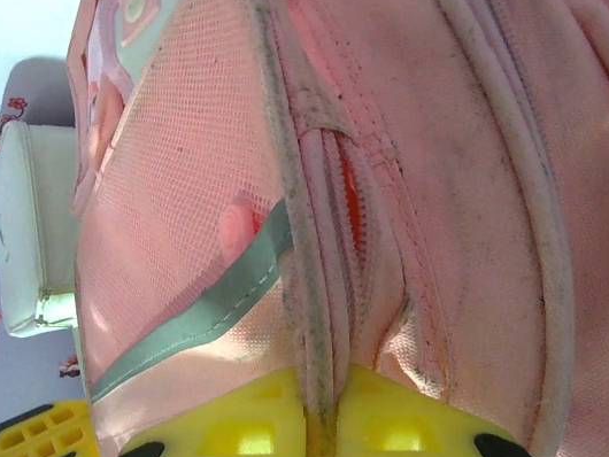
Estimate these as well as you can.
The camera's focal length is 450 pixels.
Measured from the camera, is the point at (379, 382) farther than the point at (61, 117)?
No
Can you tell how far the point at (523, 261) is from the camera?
The depth is 135 mm.
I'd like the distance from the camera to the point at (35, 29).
Roughly 457 mm from the viewpoint.
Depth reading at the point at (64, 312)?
Looks like 474 mm.
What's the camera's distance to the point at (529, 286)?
It's about 135 mm away.
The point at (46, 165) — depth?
About 479 mm from the camera.
